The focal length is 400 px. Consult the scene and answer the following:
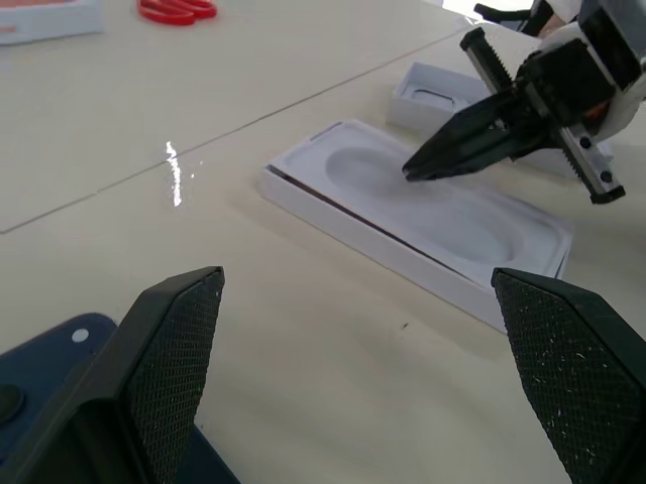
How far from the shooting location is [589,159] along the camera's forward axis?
18.8 cm

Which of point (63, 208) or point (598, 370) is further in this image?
point (63, 208)

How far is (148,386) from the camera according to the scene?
61mm

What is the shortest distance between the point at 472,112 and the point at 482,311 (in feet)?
0.35

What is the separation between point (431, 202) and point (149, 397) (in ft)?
0.68

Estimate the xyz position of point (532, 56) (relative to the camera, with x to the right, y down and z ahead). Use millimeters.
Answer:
(106, -96, 199)

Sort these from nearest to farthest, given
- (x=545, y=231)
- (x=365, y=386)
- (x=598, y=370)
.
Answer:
1. (x=598, y=370)
2. (x=365, y=386)
3. (x=545, y=231)

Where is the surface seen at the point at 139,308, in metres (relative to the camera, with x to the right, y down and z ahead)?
(-0.033, 0.012, 0.072)

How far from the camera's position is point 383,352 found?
0.18 metres

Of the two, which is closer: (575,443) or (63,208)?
(575,443)

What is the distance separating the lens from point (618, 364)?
61mm

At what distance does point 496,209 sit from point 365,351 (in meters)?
0.13

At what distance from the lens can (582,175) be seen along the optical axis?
19.2 cm

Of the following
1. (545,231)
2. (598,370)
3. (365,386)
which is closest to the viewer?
(598,370)

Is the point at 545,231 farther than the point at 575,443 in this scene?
Yes

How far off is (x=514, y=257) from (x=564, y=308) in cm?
15.9

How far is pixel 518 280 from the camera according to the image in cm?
9.0

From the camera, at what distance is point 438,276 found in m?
0.21

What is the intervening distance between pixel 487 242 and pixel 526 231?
28mm

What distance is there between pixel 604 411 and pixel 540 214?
0.681ft

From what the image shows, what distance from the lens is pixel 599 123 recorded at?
0.21 meters

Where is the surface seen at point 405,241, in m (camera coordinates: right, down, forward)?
(0.044, -0.002, 0.211)

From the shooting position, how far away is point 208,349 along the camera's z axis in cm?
9.1
